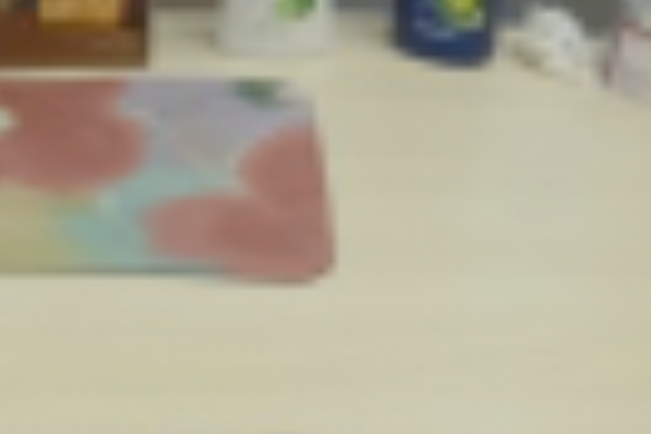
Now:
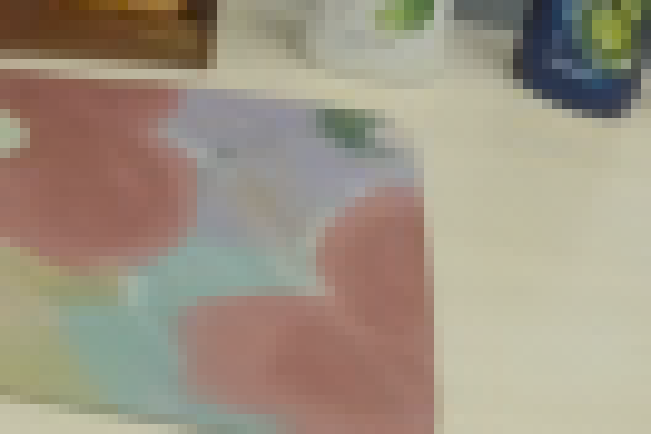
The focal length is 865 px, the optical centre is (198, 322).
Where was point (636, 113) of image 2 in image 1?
[497, 61]
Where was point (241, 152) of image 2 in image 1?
[177, 114]
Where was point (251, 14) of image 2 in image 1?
[176, 25]
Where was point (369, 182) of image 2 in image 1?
[275, 122]
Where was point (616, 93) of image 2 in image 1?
[476, 46]
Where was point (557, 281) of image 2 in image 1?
[425, 172]
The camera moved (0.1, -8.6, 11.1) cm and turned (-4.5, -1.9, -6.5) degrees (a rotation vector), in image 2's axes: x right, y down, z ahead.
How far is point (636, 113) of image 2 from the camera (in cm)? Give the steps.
Match in image 1: (497, 61)
Lens distortion: too large to triangulate
Depth by eye ≈ 45.8 cm
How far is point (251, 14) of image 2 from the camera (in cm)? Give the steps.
Match in image 1: (176, 25)
Lens distortion: too large to triangulate
Depth by eye ≈ 49.1 cm
